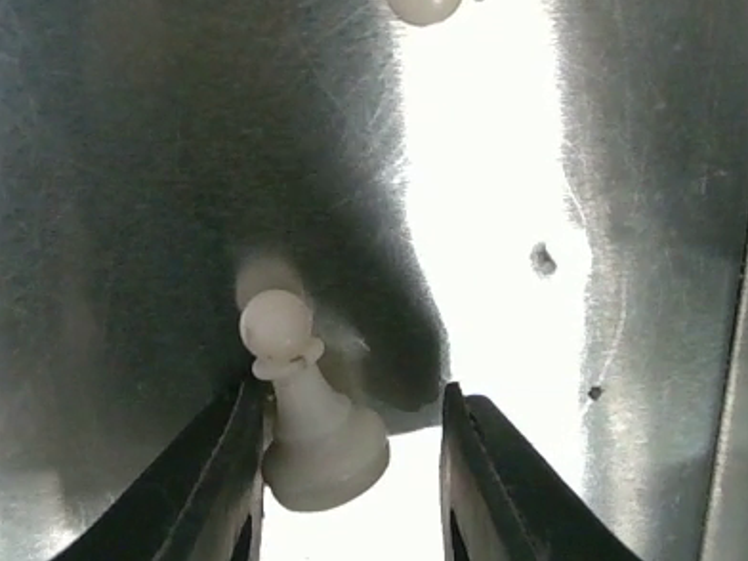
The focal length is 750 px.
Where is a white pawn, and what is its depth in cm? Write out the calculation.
Position in the image: (329, 455)
Endpoints: (300, 298), (333, 505)
Apparent span = √((333 - 300)² + (505 - 298)²) = 210 px
Actual span ≈ 2.6 cm
Distance from the camera = focal length · actual span / apparent span = 750 · 2.6 / 210 = 9.3 cm
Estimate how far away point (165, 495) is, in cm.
6.6
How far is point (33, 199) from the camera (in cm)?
8.2
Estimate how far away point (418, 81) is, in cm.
8.5
